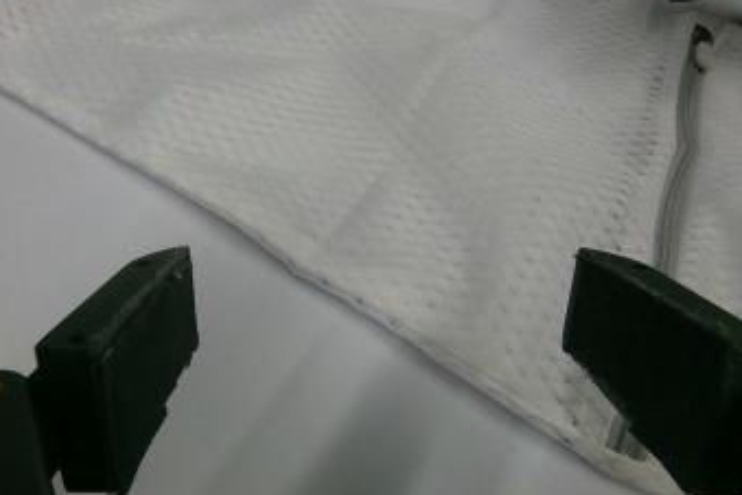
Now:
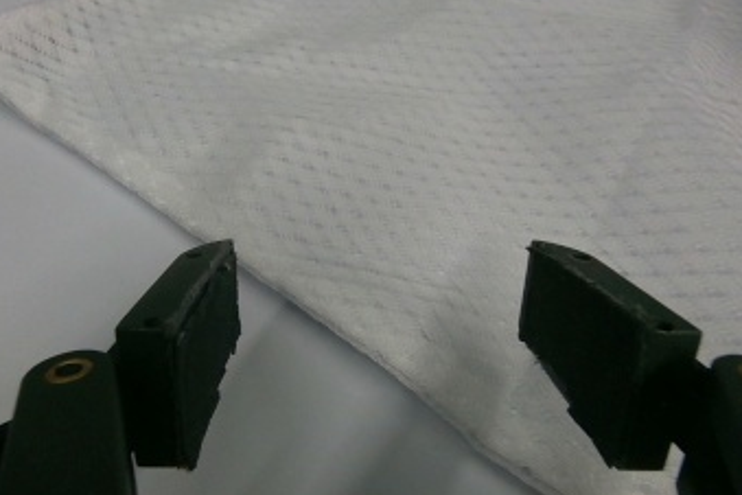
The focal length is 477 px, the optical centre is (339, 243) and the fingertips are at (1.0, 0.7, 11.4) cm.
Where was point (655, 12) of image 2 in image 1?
[475, 10]
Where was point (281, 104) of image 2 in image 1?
[177, 67]
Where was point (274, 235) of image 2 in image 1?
[165, 149]
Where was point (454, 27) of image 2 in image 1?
[314, 16]
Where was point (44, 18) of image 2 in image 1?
out of view
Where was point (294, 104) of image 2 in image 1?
[187, 67]
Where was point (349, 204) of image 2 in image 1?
[222, 132]
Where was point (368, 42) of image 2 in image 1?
[249, 27]
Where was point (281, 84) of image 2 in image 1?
[179, 55]
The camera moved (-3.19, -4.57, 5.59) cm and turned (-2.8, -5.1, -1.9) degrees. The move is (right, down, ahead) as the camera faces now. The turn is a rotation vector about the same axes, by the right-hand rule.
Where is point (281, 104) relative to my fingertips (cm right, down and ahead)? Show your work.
Match in image 1: (177, 67)
Lens distortion: small
Without the rotation = (177, 67) rotated by (2.8, 5.1, 1.9) degrees = (227, 40)
Shift in y = 40 − 104 = -64 px
Pixels from centre = 40 − 243 = -203 px
Depth = (focal length × move down − pixels from centre × move ahead) ÷ shift = (477 × (-4.57) − (-203) × 5.59) ÷ (-64) = (-2179.89 − (-1134.77)) ÷ (-64) = -1045.12 ÷ (-64) = 16.3 cm
Right of the camera = (x − centre x) × depth ÷ focal length = (281 − 339) × 16.3 ÷ 477 = -2.0 cm
Down from the camera = (y − centre y) × depth ÷ focal length = (104 − 243) × 16.3 ÷ 477 = -4.7 cm
Offset = (right, down, depth) − fingertips = (-2.0, -4.7, 16.3) − (1.0, 0.7, 11.4) = (-3.0, -5.4, 4.9) cm
If I closed now, would that point be between the fingertips? no
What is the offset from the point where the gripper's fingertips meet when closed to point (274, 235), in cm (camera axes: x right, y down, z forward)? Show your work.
Match in image 1: (165, 149)
Lens distortion: small
Without the rotation = (165, 149) rotated by (2.8, 5.1, 1.9) degrees = (214, 123)
Shift in y = 123 − 235 = -112 px
Pixels from centre = 123 − 243 = -120 px
Depth = (focal length × move down − pixels from centre × move ahead) ÷ shift = (477 × (-4.57) − (-120) × 5.59) ÷ (-112) = (-2179.89 − (-670.8)) ÷ (-112) = -1509.09 ÷ (-112) = 13.5 cm
Right of the camera = (x − centre x) × depth ÷ focal length = (274 − 339) × 13.5 ÷ 477 = -1.8 cm
Down from the camera = (y − centre y) × depth ÷ focal length = (235 − 243) × 13.5 ÷ 477 = -0.2 cm
Offset = (right, down, depth) − fingertips = (-1.8, -0.2, 13.5) − (1.0, 0.7, 11.4) = (-2.8, -0.9, 2.1) cm
If I closed now, would that point be between the fingertips? no
